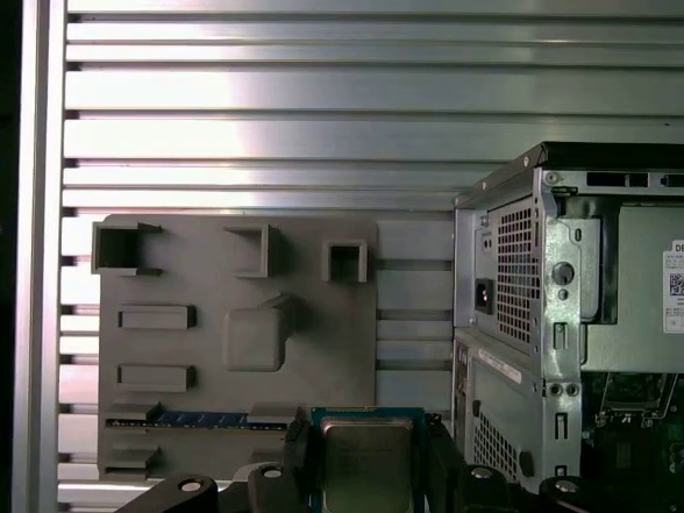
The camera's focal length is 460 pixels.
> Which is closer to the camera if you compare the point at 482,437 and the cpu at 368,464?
the cpu at 368,464
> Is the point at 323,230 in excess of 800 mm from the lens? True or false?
false
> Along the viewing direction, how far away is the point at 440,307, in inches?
14.4 in
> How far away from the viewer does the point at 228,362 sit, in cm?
22.2 cm
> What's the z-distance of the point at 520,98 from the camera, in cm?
37.0 cm
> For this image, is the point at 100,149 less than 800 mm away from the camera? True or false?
true
